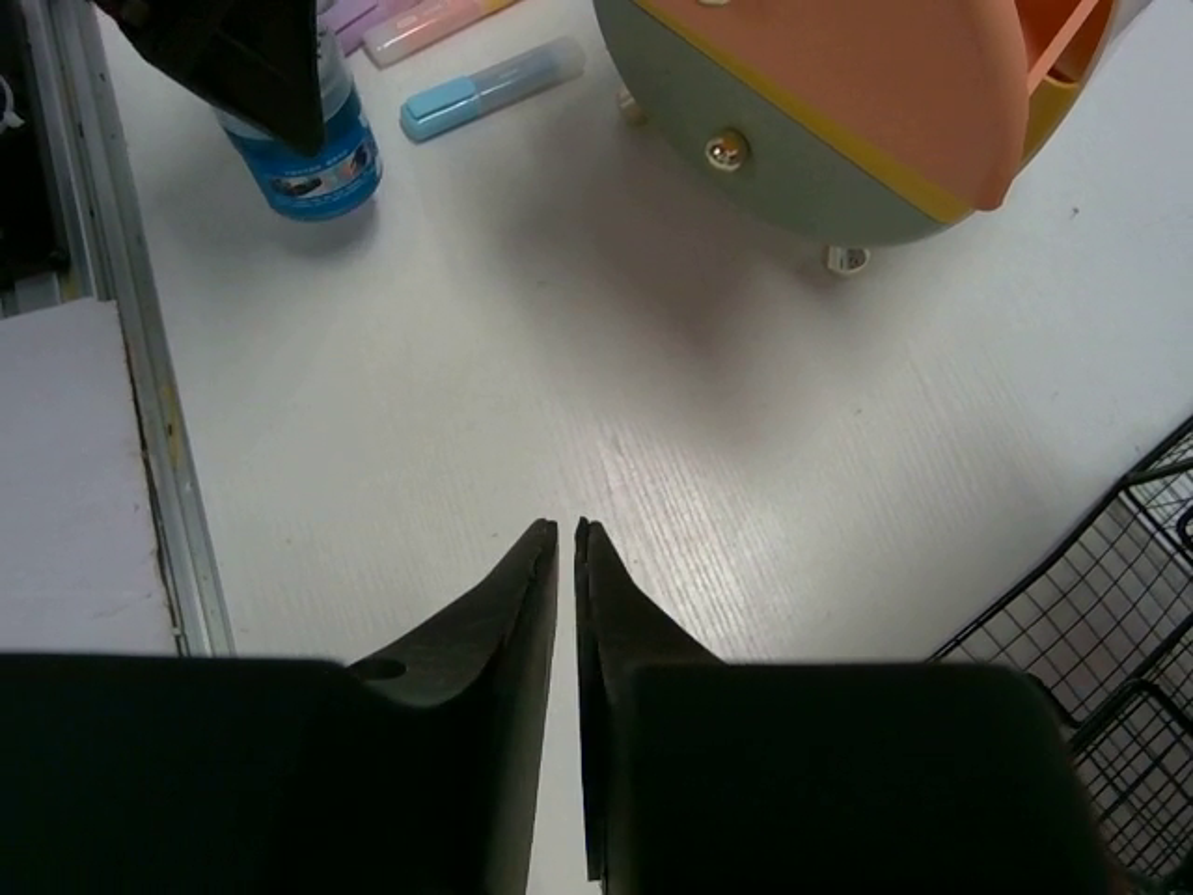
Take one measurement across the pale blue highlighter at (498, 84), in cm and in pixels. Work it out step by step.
Physical span ≈ 12.2 cm
Edge pixels: (401, 125), (580, 51)
Apparent span = √((580 - 401)² + (125 - 51)²) = 194 px
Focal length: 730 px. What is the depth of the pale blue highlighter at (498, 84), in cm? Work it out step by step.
Distance from the camera = focal length × physical span / apparent span = 730 × 12.2 / 194 = 45.9 cm
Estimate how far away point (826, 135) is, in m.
0.329
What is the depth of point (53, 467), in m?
0.364
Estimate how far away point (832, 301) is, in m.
0.417
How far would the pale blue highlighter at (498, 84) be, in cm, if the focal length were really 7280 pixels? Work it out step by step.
Distance from the camera = focal length × physical span / apparent span = 7280 × 12.2 / 194 = 457.8 cm
